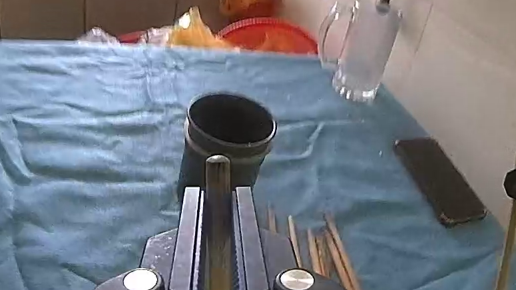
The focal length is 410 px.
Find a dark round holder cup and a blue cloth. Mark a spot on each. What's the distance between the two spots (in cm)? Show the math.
Dark round holder cup: at (223, 123), depth ≈ 40.0 cm
Blue cloth: at (34, 189), depth ≈ 37.7 cm
Difference across the image ≈ 20.2 cm
Depth difference = 40.0 - 37.7 = 2.3 cm
Distance = √(difference across the image² + depth difference²) = √(20.2² + 2.3²) = 20.3 cm
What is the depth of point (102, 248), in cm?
33.6
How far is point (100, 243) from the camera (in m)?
0.342
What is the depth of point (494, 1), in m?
0.562
